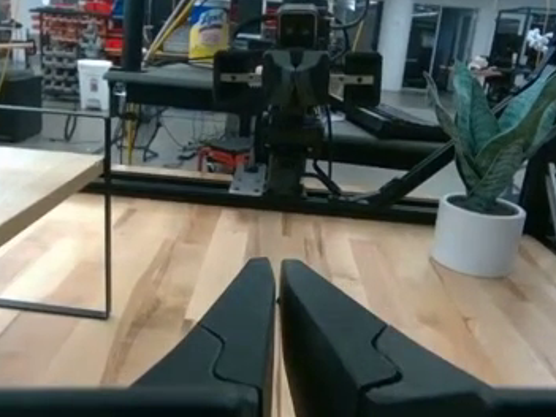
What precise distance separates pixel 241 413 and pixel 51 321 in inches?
17.29

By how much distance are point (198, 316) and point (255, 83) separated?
29.5 cm

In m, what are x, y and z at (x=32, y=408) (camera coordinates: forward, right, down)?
(0.034, -0.017, 0.014)

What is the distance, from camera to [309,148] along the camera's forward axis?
0.75m

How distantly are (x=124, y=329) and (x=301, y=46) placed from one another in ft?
1.21

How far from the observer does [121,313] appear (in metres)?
0.45

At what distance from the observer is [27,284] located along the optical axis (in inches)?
18.74

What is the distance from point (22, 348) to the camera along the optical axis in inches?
15.06

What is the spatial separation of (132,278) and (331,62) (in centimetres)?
32.1

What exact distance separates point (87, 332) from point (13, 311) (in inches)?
3.03

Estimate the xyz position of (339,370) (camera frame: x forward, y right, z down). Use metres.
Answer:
(0.067, 0.008, 0.021)

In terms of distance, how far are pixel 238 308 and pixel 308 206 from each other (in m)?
0.71

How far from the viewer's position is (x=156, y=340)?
414mm

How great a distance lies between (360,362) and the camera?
0.07 m

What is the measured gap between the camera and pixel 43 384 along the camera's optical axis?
0.35 m

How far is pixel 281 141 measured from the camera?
74.3 centimetres

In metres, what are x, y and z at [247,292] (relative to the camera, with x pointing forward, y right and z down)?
(0.087, -0.005, 0.014)

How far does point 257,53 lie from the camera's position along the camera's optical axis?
602 mm
